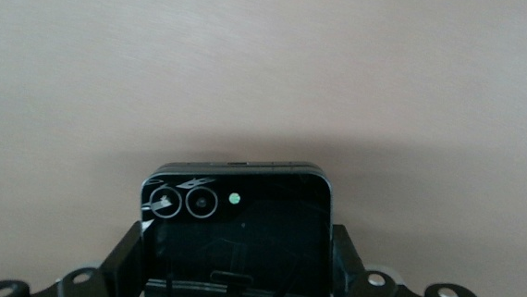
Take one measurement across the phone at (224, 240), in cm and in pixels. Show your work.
True span ≈ 7.0 cm
Opposite edges: (142, 240), (331, 240)
Span in pixels = 331 - 142 = 189 px
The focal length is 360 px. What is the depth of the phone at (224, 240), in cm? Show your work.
Distance = focal length · true span / span in pixels = 360 · 7.0 / 189 = 13.3 cm
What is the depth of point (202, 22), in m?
0.188
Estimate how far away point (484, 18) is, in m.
0.188
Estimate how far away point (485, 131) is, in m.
0.191
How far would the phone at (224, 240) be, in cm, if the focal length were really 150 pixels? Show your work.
Distance = focal length · true span / span in pixels = 150 · 7.0 / 189 = 5.6 cm
